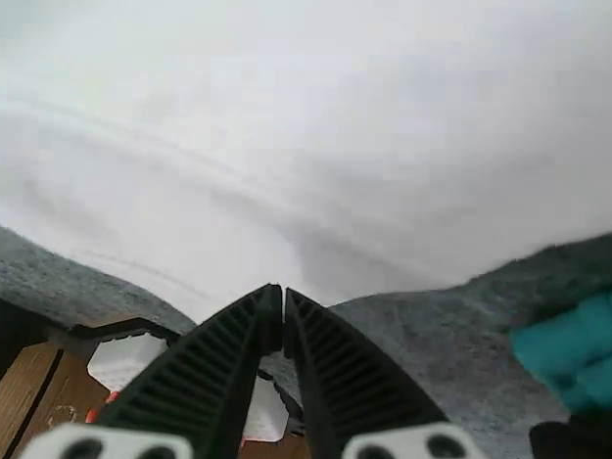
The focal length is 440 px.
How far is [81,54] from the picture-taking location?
3.75 inches

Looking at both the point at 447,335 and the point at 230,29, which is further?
the point at 447,335

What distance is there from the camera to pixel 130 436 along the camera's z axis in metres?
0.074

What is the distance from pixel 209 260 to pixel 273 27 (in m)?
0.088

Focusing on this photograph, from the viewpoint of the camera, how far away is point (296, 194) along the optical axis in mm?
113

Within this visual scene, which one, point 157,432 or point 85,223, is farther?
point 85,223

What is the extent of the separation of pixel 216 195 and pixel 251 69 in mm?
43

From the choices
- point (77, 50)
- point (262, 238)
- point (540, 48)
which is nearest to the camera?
point (540, 48)

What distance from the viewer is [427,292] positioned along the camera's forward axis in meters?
0.131

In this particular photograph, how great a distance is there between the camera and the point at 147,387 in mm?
89

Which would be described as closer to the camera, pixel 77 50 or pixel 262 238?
pixel 77 50

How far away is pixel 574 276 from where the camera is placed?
0.110 metres

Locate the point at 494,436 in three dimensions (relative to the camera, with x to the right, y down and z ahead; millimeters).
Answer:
(88, 97, 206)

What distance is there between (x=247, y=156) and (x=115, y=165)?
41 mm

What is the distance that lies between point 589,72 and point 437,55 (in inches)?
0.97

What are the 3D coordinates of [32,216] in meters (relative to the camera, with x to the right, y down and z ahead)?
(-0.095, -0.004, 0.156)

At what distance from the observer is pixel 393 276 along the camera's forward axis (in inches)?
5.10

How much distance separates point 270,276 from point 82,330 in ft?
0.481

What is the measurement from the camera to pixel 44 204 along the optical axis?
0.483 feet

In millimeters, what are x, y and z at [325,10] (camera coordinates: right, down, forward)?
(3, -37, 74)

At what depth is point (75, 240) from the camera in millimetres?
161

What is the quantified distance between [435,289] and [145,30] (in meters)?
0.099

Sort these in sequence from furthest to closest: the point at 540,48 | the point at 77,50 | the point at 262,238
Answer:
the point at 262,238 → the point at 77,50 → the point at 540,48
